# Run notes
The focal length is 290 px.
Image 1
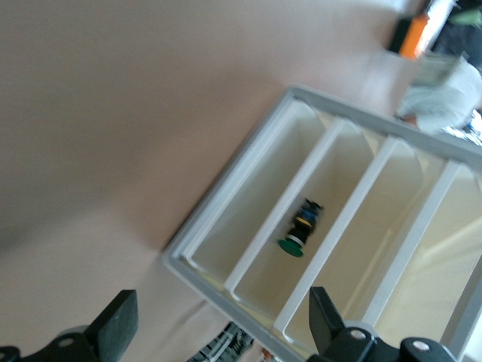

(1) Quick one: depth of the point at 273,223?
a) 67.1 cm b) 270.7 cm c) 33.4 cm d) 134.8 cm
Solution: c
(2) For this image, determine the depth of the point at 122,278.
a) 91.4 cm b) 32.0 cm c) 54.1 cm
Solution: b
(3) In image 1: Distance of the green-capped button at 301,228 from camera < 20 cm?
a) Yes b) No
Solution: b
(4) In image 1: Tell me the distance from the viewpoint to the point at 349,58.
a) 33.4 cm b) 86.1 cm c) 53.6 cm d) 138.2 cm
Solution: c
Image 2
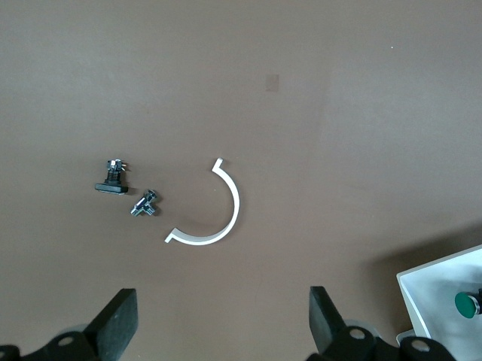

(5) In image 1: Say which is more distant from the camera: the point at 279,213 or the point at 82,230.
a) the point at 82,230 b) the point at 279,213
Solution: b
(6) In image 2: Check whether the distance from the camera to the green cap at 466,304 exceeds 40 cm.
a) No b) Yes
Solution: b
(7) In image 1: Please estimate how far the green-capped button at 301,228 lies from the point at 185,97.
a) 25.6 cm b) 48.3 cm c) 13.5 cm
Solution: a
